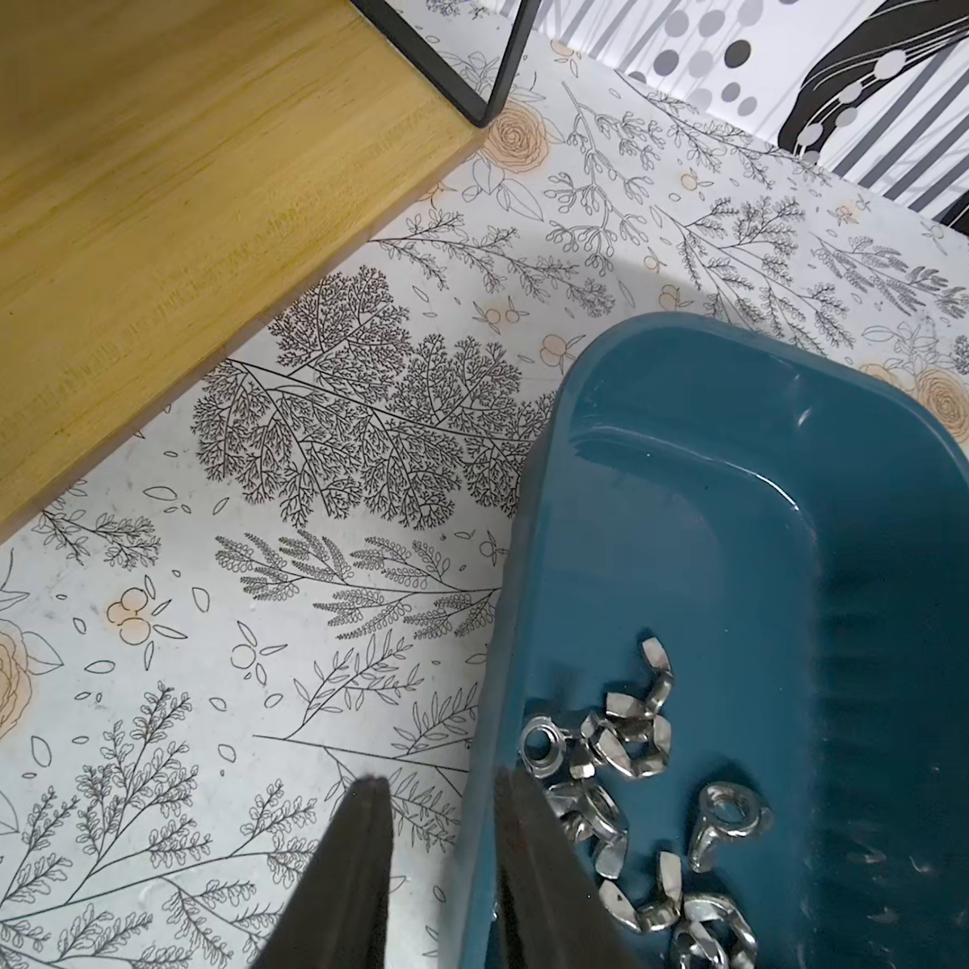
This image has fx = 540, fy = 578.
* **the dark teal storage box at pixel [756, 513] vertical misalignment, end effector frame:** Down 1.2 inches.
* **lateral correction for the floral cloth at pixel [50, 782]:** Left.
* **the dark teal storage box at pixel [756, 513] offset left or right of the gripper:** Right 5.7 inches.
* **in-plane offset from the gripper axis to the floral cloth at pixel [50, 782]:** Left 4.7 inches; down 2.6 inches.
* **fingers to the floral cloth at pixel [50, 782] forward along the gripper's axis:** 2.0 inches.
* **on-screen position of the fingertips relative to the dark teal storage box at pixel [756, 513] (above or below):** Below.
